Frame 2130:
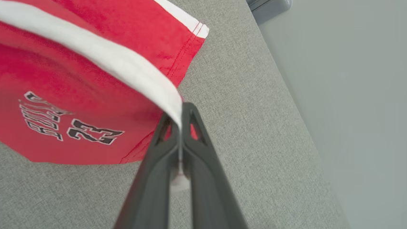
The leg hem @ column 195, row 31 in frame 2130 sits 26.7 centimetres from the camera.
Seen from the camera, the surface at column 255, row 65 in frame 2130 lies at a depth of 33.3 centimetres.
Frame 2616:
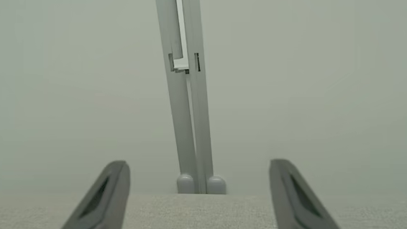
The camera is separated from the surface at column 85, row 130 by 79.1 centimetres.
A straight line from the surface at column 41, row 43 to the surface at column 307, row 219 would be 77.6 centimetres long.
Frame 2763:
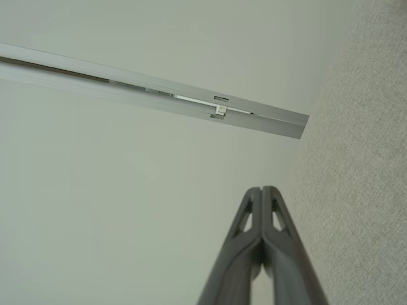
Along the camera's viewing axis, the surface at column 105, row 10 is 66.0 centimetres out.
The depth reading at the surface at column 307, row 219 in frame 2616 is 8.2 centimetres.
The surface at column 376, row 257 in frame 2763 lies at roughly 17.5 centimetres from the camera.
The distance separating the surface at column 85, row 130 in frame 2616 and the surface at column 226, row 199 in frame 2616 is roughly 46.3 centimetres.
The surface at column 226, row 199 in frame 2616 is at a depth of 44.2 centimetres.
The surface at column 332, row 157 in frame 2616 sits 70.7 centimetres from the camera.
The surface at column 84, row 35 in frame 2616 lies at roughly 72.4 centimetres from the camera.
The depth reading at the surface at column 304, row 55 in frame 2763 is 65.4 centimetres.
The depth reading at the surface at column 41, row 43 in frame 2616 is 74.4 centimetres.
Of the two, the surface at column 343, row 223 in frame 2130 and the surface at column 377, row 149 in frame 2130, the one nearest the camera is the surface at column 343, row 223 in frame 2130.
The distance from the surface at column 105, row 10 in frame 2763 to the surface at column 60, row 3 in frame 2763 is 9.3 centimetres.
